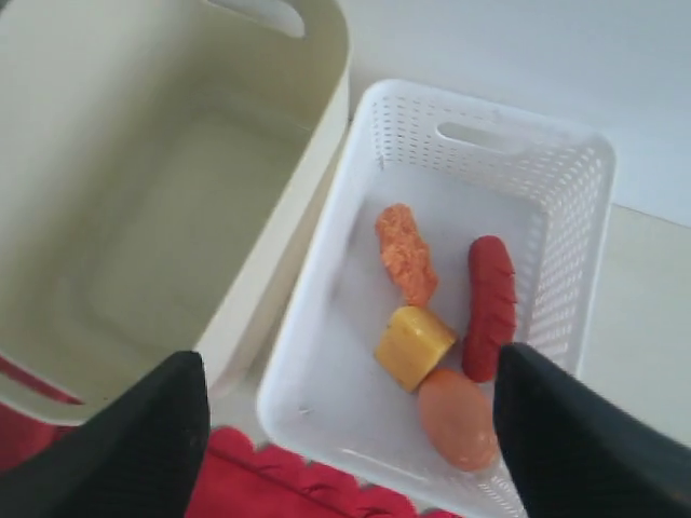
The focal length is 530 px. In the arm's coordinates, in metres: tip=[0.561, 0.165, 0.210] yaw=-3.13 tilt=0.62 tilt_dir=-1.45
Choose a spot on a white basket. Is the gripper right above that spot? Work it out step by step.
White basket: pixel (348, 362)
Where the gripper would land: (364, 382)
Offset right in the image ≈ -0.011 m
Offset up in the image ≈ 0.013 m
Image right, in the arm's axes = (cos(yaw), sin(yaw)) = (cos(-3.13), sin(-3.13)) = (-1.000, -0.012)
Image up, in the arm's axes = (-sin(yaw), cos(yaw)) = (0.012, -1.000)
Move = offset right * image right + offset up * image up = -0.011 * (-1.000, -0.012) + 0.013 * (0.012, -1.000) = (0.011, -0.013) m
Goal = tip + move = (0.561, 0.165) + (0.011, -0.013) = (0.572, 0.152) m
Length of the move = sqrt(0.011^2 + (-0.013)^2) = 0.017 m
Lined up (within 0.02 m)? 0.017 < 0.02, so yes
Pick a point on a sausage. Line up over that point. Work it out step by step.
Sausage: pixel (491, 303)
Where the gripper would land: (364, 382)
Offset right in the image ≈ 0.081 m
Offset up in the image ≈ 0.049 m
Image right, in the arm's axes = (cos(yaw), sin(yaw)) = (cos(-3.13), sin(-3.13)) = (-1.000, -0.012)
Image up, in the arm's axes = (-sin(yaw), cos(yaw)) = (0.012, -1.000)
Move = offset right * image right + offset up * image up = 0.081 * (-1.000, -0.012) + 0.049 * (0.012, -1.000) = (-0.080, -0.050) m
Goal = tip + move = (0.561, 0.165) + (-0.080, -0.050) = (0.481, 0.115) m
Length of the move = sqrt((-0.080)^2 + (-0.050)^2) = 0.094 m
Already lined up (within 0.02 m)? 0.094 >= 0.02, so no
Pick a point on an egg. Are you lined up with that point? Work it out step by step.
Egg: pixel (459, 419)
Where the gripper would land: (364, 382)
Offset right in the image ≈ 0.055 m
Offset up in the image ≈ -0.020 m
Image right, in the arm's axes = (cos(yaw), sin(yaw)) = (cos(-3.13), sin(-3.13)) = (-1.000, -0.012)
Image up, in the arm's axes = (-sin(yaw), cos(yaw)) = (0.012, -1.000)
Move = offset right * image right + offset up * image up = 0.055 * (-1.000, -0.012) + (-0.020) * (0.012, -1.000) = (-0.055, 0.019) m
Goal = tip + move = (0.561, 0.165) + (-0.055, 0.019) = (0.506, 0.184) m
Length of the move = sqrt((-0.055)^2 + 0.019^2) = 0.058 m
Lined up (within 0.02 m)? 0.058 >= 0.02, so no
